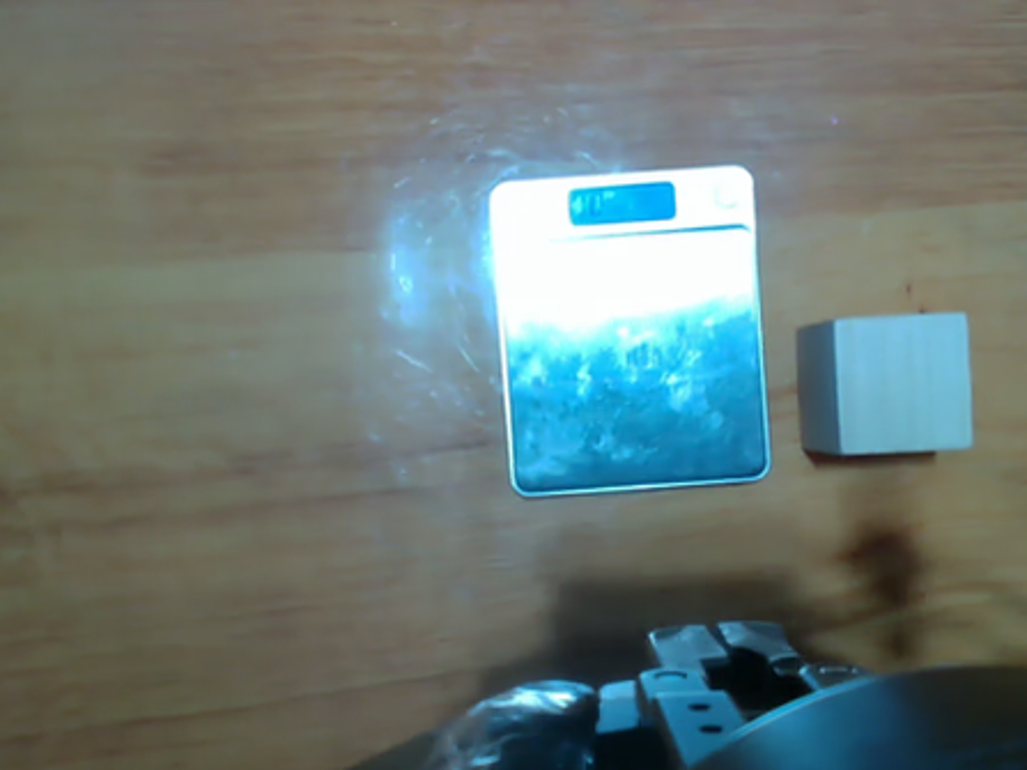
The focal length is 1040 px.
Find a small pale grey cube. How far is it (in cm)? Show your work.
Position in the image: (881, 364)
Edge pixels: (800, 389), (970, 380)
Apparent size = √((970 - 800)² + (389 - 380)²) = 170 px
Real size ≈ 6.2 cm
Distance from the camera = focal length · real size / apparent size = 1040 · 6.2 / 170 = 37.9 cm
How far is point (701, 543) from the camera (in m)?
0.43
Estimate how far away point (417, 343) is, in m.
0.43
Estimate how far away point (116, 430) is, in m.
0.43
